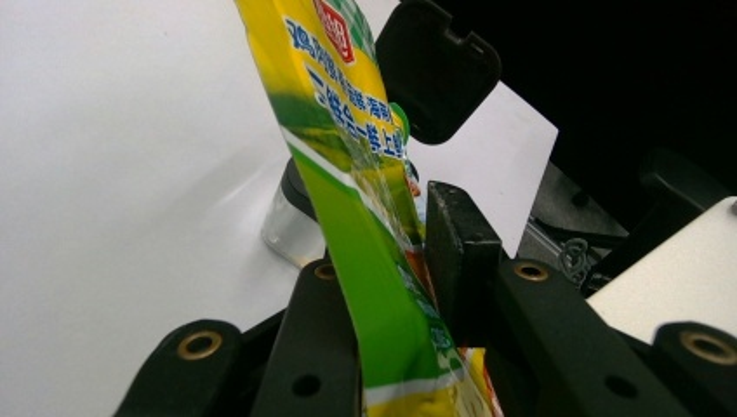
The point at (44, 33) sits 27.7 centimetres from the camera.
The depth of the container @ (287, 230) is 24.3 centimetres.
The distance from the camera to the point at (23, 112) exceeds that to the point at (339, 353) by 18.6 centimetres.
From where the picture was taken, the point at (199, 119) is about 29.8 centimetres away.
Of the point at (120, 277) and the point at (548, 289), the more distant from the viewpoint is the point at (120, 277).
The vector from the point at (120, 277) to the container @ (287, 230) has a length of 10.2 centimetres.
